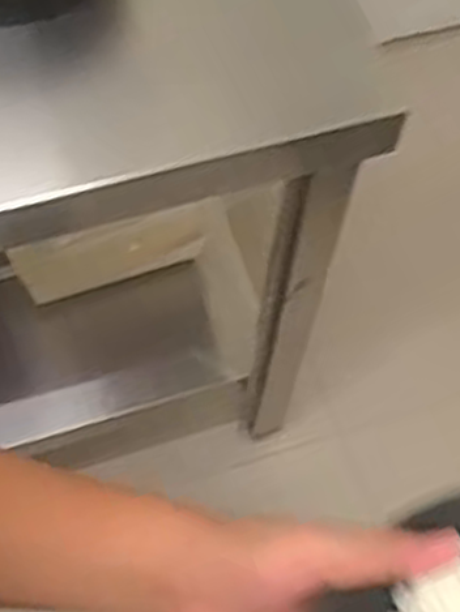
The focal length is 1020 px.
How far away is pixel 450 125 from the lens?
1741 mm

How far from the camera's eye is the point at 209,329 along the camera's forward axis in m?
1.25

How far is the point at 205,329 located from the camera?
1255mm

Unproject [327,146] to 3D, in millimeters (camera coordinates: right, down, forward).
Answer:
(67, -110, 700)

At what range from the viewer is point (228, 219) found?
3.811 ft

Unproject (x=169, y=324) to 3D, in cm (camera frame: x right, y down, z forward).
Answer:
(-7.4, 2.1, 126.1)

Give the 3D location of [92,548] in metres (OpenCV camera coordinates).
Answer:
(-0.055, 0.096, 0.425)

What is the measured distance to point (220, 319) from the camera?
1.25 m

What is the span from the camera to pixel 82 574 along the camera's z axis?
0.43 m

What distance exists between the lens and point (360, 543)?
0.40 metres

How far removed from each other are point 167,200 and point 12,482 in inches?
12.52

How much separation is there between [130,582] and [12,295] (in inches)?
33.86

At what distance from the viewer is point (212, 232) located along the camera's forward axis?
1.18m

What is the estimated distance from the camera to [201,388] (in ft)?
3.88
